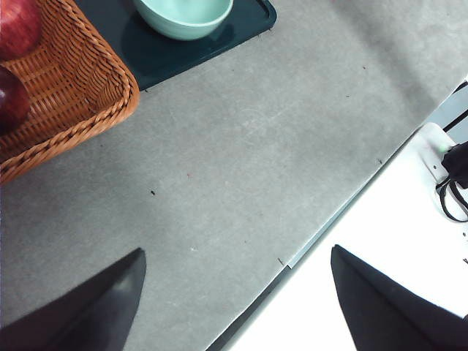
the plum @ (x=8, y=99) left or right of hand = Left
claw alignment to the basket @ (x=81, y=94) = Left by 16.5 centimeters, up by 2.9 centimeters
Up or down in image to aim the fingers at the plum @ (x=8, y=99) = Up
